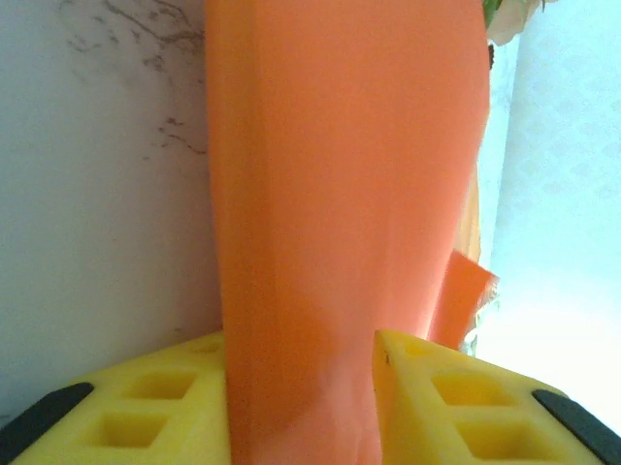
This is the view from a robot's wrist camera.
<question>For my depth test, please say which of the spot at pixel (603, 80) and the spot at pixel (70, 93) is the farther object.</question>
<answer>the spot at pixel (603, 80)</answer>
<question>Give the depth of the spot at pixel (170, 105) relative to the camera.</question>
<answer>7.6 centimetres</answer>
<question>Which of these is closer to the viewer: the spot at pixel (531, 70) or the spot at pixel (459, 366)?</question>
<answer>the spot at pixel (459, 366)</answer>
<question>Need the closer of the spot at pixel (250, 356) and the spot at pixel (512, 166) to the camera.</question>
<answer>the spot at pixel (250, 356)</answer>
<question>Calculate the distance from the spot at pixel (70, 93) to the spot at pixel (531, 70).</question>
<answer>74.0 centimetres</answer>
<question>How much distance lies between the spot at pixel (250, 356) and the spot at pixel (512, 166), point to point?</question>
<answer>70.2 centimetres</answer>
